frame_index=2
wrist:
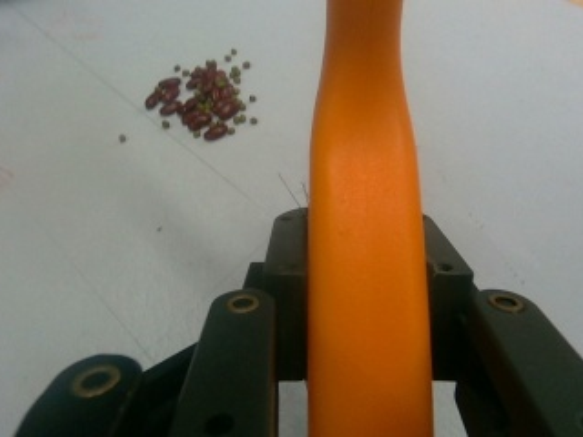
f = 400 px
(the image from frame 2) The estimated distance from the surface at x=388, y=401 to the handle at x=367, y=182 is 41 mm.
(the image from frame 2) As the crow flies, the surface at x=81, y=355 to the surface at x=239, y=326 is 162 mm.
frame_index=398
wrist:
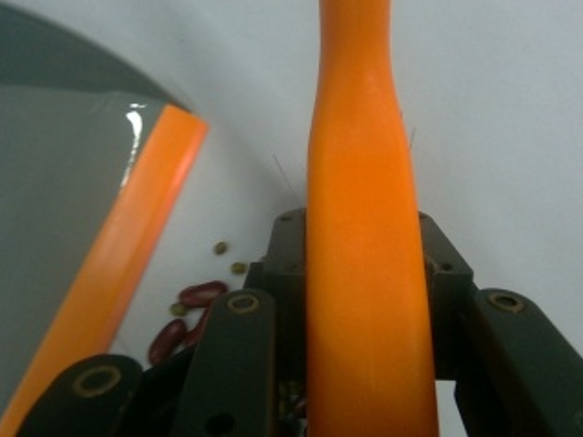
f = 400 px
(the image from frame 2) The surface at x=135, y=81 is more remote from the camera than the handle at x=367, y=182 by 214 mm.
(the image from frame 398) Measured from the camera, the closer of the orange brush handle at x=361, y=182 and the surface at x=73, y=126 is the orange brush handle at x=361, y=182.
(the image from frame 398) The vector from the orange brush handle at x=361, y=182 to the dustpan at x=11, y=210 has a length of 125 mm.
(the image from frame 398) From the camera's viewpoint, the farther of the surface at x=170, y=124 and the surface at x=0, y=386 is the surface at x=170, y=124.
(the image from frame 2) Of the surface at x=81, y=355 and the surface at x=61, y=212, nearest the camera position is the surface at x=81, y=355.
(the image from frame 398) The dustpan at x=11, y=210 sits 141 mm from the camera.
